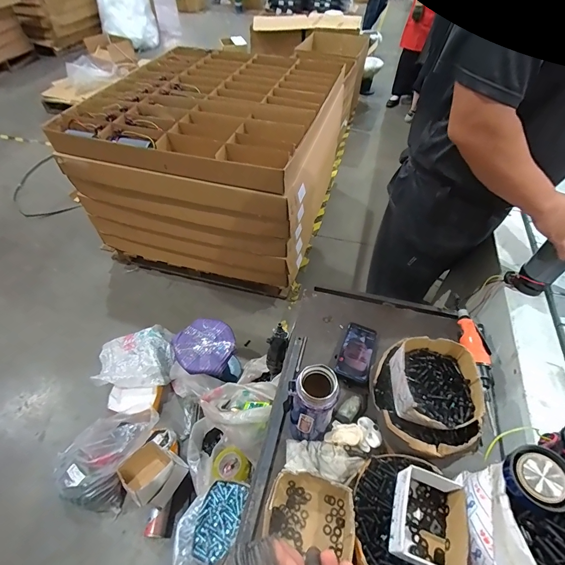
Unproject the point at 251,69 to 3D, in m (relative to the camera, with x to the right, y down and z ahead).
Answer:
(-0.178, -1.227, 1.901)

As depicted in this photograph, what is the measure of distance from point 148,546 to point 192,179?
1.330m

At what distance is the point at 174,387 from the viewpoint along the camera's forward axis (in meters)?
1.351

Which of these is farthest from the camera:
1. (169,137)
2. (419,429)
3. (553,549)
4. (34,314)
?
(34,314)

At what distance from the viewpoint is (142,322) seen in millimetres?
1766

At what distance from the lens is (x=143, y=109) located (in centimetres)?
152.5

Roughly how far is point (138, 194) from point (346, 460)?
55.00 inches

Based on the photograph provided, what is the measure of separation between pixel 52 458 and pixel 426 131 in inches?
65.71

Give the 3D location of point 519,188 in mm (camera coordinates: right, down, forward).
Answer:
(482, -191, 671)

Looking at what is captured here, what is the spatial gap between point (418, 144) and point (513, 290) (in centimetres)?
46.2

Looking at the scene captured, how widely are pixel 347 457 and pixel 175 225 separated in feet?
4.278

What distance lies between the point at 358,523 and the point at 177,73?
204.7 cm

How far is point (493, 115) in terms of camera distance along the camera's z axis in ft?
1.983

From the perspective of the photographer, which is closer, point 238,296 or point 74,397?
point 74,397

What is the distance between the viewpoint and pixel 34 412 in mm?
1346

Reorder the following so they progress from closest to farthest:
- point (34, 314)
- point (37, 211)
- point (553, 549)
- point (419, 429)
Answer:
1. point (553, 549)
2. point (419, 429)
3. point (34, 314)
4. point (37, 211)

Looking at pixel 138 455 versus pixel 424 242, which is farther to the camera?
pixel 138 455

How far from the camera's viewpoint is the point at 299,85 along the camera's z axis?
1825 mm

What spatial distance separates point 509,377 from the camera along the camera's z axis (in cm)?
76.5

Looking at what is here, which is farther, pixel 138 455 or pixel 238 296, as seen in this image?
pixel 238 296

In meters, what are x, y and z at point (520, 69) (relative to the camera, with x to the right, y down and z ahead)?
(0.390, -0.349, 0.540)

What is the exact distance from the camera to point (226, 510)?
85.2cm

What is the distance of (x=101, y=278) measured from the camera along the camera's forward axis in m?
1.732
